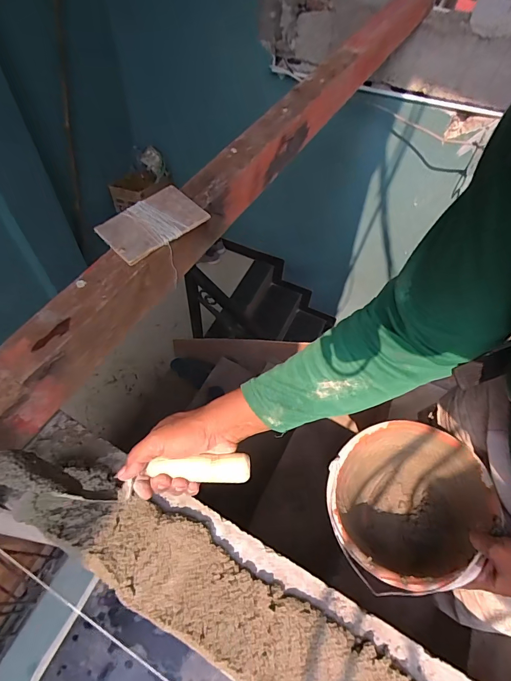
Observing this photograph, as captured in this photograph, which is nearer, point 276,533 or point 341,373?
point 341,373

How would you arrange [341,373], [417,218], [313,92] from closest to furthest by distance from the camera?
1. [341,373]
2. [313,92]
3. [417,218]

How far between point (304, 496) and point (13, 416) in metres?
0.944

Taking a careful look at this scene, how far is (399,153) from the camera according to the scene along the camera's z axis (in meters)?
1.916

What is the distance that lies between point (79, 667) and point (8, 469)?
1.962m

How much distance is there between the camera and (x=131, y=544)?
49.1cm

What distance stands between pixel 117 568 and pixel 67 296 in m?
0.404

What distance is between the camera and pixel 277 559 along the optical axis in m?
0.515

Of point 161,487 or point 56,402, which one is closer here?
point 161,487

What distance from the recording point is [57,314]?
57.5 cm

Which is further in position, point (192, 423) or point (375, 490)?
point (375, 490)

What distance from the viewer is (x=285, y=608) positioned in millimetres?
470

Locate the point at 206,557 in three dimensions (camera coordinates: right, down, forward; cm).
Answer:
(-6.6, 29.1, 49.4)

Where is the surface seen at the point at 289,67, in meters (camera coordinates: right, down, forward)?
(0.170, -1.382, 1.864)

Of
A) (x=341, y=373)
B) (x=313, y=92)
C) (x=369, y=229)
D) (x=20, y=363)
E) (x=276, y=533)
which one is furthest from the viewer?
(x=369, y=229)

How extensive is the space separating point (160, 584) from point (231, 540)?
107 mm

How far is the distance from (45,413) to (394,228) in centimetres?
216.0

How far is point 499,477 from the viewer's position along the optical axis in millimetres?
522

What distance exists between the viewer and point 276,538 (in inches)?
44.73

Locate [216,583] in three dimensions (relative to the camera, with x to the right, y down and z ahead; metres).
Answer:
(-0.050, 0.316, 0.480)

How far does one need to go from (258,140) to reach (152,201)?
0.308 meters

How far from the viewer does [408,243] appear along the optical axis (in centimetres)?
230.8

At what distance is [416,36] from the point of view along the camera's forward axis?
1.487 m
